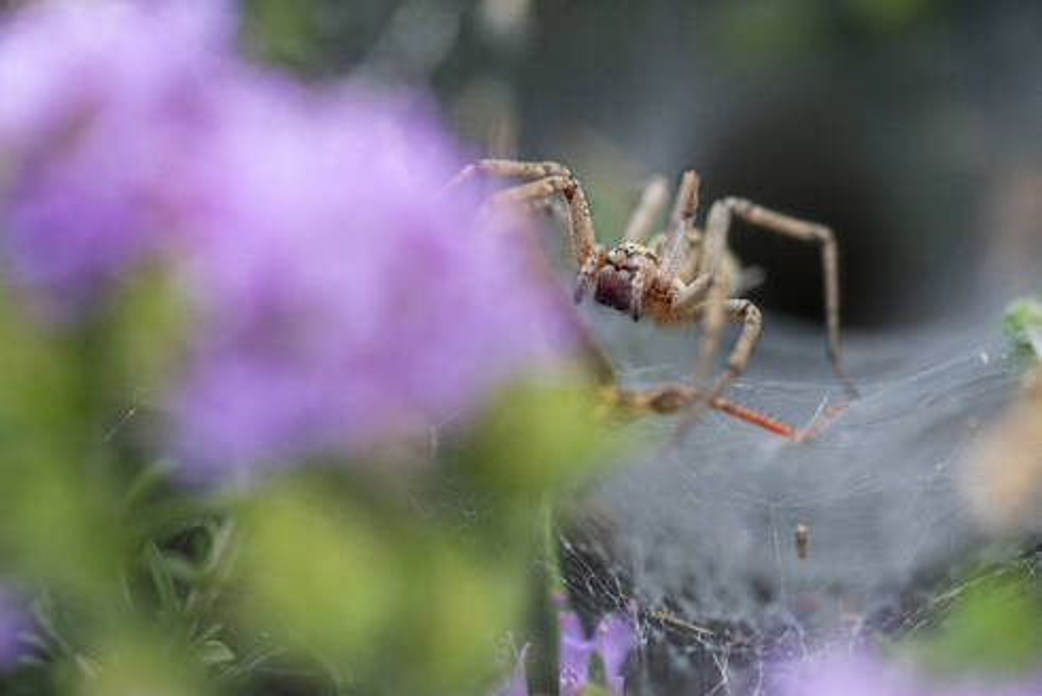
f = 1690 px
Q1. Depth reading at the spider located at (671, 279), in millimetres?
A1. Relative to the camera, the spider located at (671, 279) sits at a depth of 160 mm.

Q2. depth of the spot at (873, 461)
In millimetres, please.
A2. The camera sees the spot at (873, 461) at a depth of 152 mm.

Q3. Depth of the blurred purple flower located at (342, 283) from the viewer, in millimetres?
A3. The estimated depth of the blurred purple flower located at (342, 283) from the camera is 88 mm.

Q4. What distance separates the spot at (257, 416) from the camera, in millimetres?
A4. From the lens, the spot at (257, 416) is about 89 mm away.

Q5. Depth estimate for the spot at (296, 308), please. In millimetres, please.
A5. The distance from the camera to the spot at (296, 308) is 88 mm.

Q6. Work out how far the blurred purple flower located at (342, 283) is from the spider located at (671, 279). In millimetres, please.
A6. The real-world distance between the blurred purple flower located at (342, 283) and the spider located at (671, 279) is approximately 76 mm.

Q7. The spot at (397, 533) is how far from the camera, in millimetres?
A7. The estimated depth of the spot at (397, 533) from the camera is 91 mm.

Q8. Could you work out the distance between the spot at (873, 461) and the spot at (257, 416), in millimetres?
A8. Taking depth into account, the spot at (873, 461) and the spot at (257, 416) are 78 mm apart.

